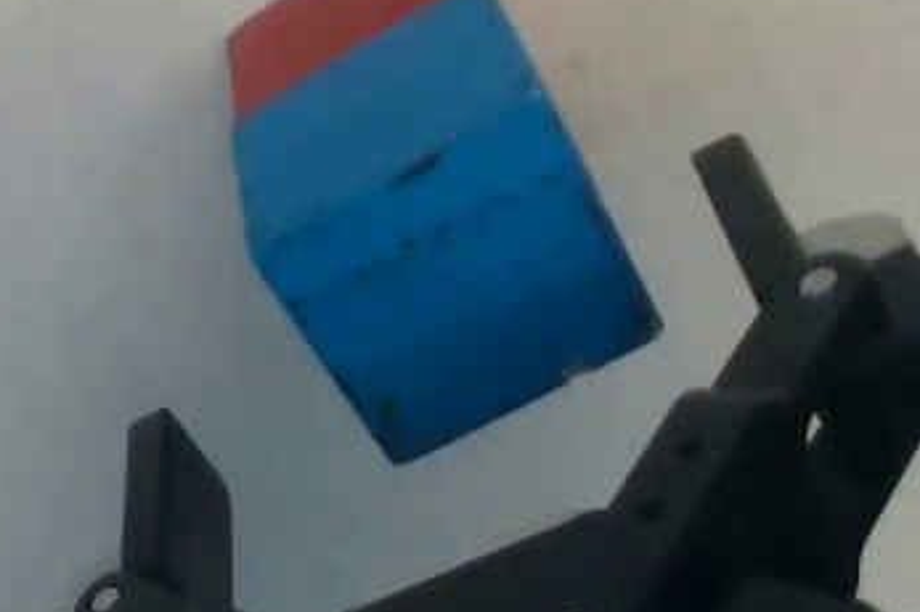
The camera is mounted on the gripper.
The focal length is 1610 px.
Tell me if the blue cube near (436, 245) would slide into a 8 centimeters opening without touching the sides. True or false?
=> True.
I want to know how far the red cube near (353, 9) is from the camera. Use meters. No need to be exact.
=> ~0.29 meters.
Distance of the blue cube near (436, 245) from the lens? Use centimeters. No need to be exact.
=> ~24 centimeters.
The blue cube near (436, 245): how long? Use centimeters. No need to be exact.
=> ~7 centimeters.
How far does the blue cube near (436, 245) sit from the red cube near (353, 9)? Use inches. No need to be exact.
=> ~3 inches.
